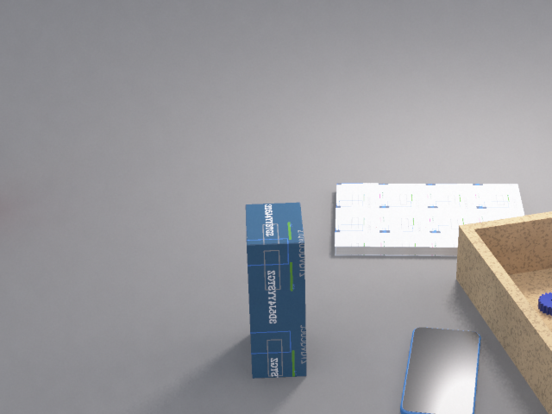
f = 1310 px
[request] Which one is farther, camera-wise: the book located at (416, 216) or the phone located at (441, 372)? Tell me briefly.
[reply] Farther: the book
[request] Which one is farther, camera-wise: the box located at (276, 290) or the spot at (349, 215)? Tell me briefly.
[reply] Farther: the spot at (349, 215)
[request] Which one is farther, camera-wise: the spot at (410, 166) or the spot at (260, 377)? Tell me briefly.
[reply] Farther: the spot at (410, 166)
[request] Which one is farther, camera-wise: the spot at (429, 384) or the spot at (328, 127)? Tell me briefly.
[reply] Farther: the spot at (328, 127)
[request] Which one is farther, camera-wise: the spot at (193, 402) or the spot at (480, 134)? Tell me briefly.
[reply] Farther: the spot at (480, 134)
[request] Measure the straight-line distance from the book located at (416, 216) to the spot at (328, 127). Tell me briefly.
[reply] 0.31 meters
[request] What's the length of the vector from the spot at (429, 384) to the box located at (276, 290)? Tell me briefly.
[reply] 0.19 meters or so.
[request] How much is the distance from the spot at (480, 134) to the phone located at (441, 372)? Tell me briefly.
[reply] Roughly 0.60 meters in a straight line.
